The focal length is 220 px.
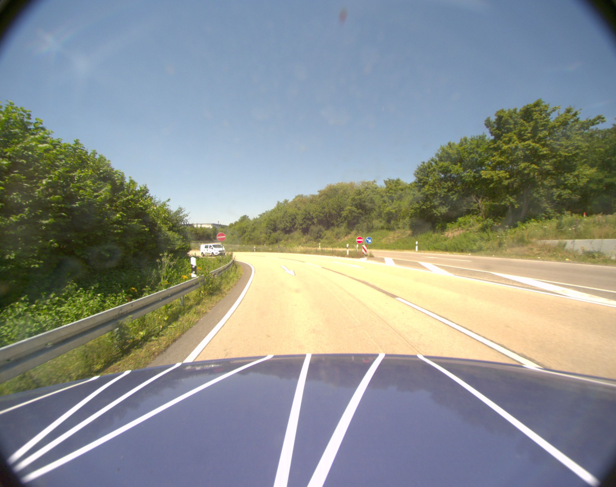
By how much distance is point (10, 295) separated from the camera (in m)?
4.99

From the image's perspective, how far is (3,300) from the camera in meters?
4.96

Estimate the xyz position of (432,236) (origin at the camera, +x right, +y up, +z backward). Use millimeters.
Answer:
(16133, 1175, -28365)

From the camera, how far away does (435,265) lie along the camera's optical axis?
497 inches

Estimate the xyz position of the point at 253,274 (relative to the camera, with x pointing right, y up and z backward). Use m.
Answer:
(-3.23, -1.64, -12.61)

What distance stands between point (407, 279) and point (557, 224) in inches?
574

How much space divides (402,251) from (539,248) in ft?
37.8

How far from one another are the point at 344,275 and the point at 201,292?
6363 millimetres

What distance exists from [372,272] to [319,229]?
4425cm

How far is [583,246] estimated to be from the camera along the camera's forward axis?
11655 mm

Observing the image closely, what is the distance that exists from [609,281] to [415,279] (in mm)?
5701

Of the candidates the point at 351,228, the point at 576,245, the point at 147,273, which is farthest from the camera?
the point at 351,228

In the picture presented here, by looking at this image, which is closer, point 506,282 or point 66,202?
point 66,202

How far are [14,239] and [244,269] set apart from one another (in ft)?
36.7

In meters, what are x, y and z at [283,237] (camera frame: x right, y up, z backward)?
(-8.37, 2.75, -69.34)

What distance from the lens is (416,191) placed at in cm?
3008

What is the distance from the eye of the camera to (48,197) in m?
5.12

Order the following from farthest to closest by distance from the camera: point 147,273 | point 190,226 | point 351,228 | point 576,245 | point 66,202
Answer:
1. point 351,228
2. point 190,226
3. point 576,245
4. point 147,273
5. point 66,202

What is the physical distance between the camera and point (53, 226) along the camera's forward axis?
5120 millimetres

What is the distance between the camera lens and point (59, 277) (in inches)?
237

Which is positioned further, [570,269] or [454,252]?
[454,252]

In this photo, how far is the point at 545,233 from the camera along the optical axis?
573 inches

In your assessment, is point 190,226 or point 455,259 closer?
point 455,259
